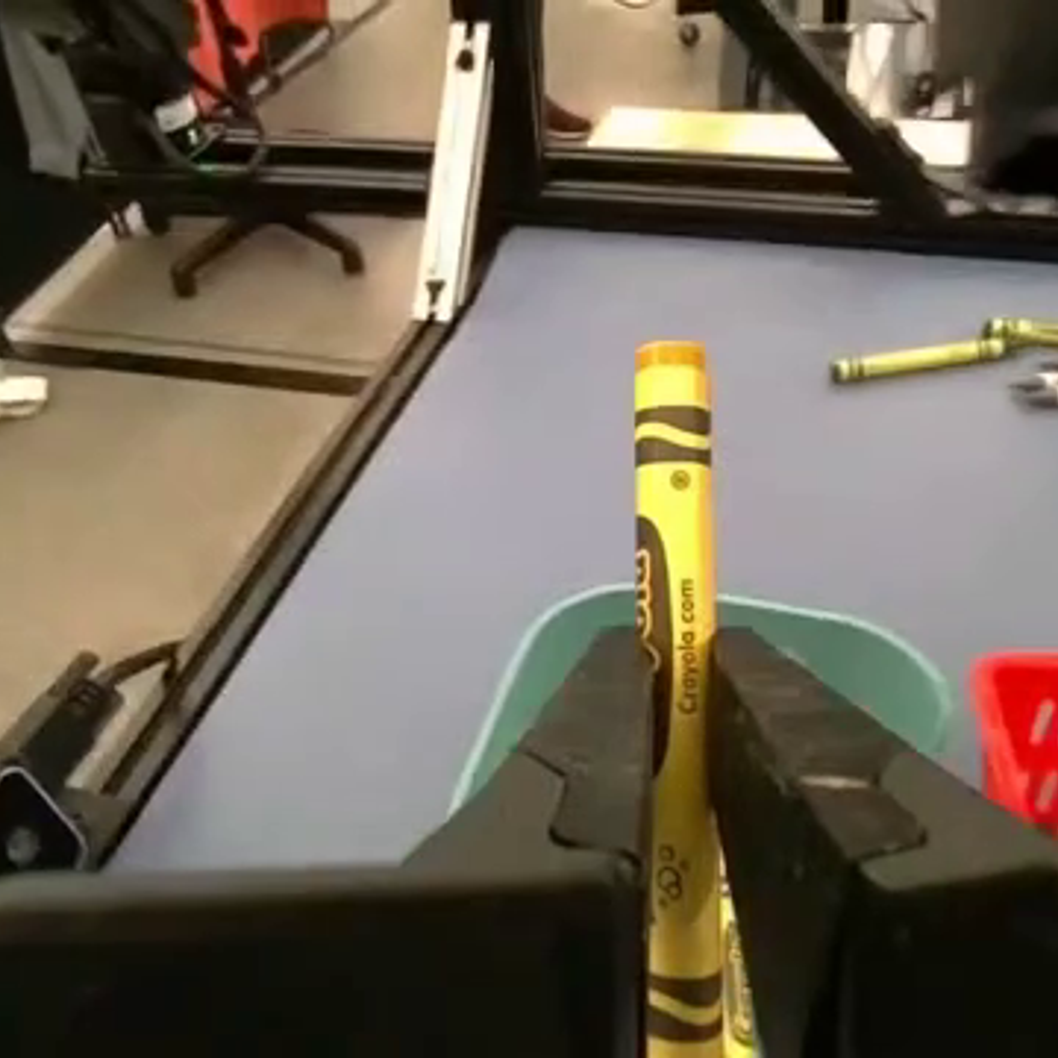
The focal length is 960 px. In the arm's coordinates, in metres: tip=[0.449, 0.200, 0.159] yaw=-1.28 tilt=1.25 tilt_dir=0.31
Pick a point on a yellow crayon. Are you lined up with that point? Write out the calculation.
Yellow crayon: pixel (677, 598)
Where the gripper would land, going straight down: (679, 693)
Error right in the image ≈ 0.000 m
Error up in the image ≈ 0.001 m
Image right, in the arm's axes = (cos(yaw), sin(yaw)) = (cos(-1.28), sin(-1.28)) = (0.287, -0.958)
Image up, in the arm's axes = (-sin(yaw), cos(yaw)) = (0.958, 0.287)
Move = error right · image right + error up · image up = 0.000 · (0.287, -0.958) + 0.001 · (0.958, 0.287) = (0.001, 0.000) m
New position = tip + move = (0.449, 0.200) + (0.001, 0.000) = (0.450, 0.200) m
Length of the move = √(0.001² + 0.000²) = 0.001 m
Lined up (within 0.02 m)? 0.001 < 0.02, so yes
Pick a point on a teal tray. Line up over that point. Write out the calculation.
Teal tray: pixel (859, 659)
Where the gripper would land, going straight down: (679, 693)
Error right in the image ≈ 0.052 m
Error up in the image ≈ 0.092 m
Image right, in the arm's axes = (cos(yaw), sin(yaw)) = (cos(-1.28), sin(-1.28)) = (0.287, -0.958)
Image up, in the arm's axes = (-sin(yaw), cos(yaw)) = (0.958, 0.287)
Move = error right · image right + error up · image up = 0.052 · (0.287, -0.958) + 0.092 · (0.958, 0.287) = (0.103, -0.023) m
New position = tip + move = (0.449, 0.200) + (0.103, -0.023) = (0.552, 0.177) m
Length of the move = √(0.103² + (-0.023)²) = 0.106 m
Lined up already (within 0.02 m)? 0.106 ≥ 0.02, so no
